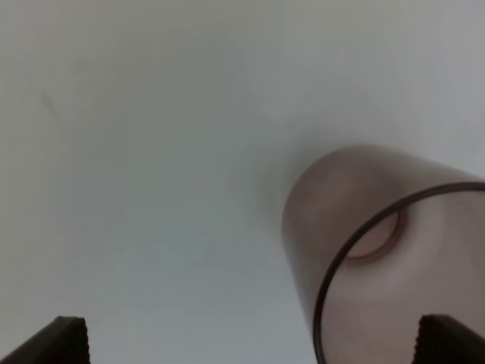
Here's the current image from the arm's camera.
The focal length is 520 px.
the cup seen at x=386, y=273 distance from fingertips	109 mm
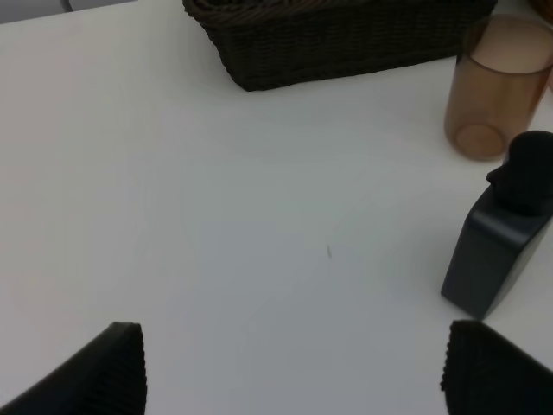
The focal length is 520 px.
the pump bottle seen at x=501, y=251 distance from fingertips	197 mm
